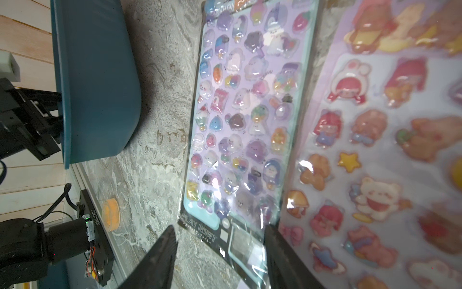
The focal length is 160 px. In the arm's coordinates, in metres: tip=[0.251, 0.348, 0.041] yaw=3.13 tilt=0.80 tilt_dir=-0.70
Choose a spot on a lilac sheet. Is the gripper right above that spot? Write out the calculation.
Lilac sheet: pixel (239, 119)
Going straight down, the gripper lands at: (247, 218)
Error right in the image ~ -0.005 m
Error up in the image ~ 0.067 m
Image right, in the arm's axes = (cos(yaw), sin(yaw)) = (cos(3.13), sin(3.13)) = (-1.000, 0.012)
Image up, in the arm's axes = (-sin(yaw), cos(yaw)) = (-0.012, -1.000)
Move = error right * image right + error up * image up = -0.005 * (-1.000, 0.012) + 0.067 * (-0.012, -1.000) = (0.004, -0.067) m
Goal = tip + move = (0.251, 0.348) + (0.004, -0.067) = (0.255, 0.281) m
Length of the move = sqrt(0.004**2 + (-0.067)**2) = 0.067 m
Lined up (within 0.02 m)? 0.067 >= 0.02, so no
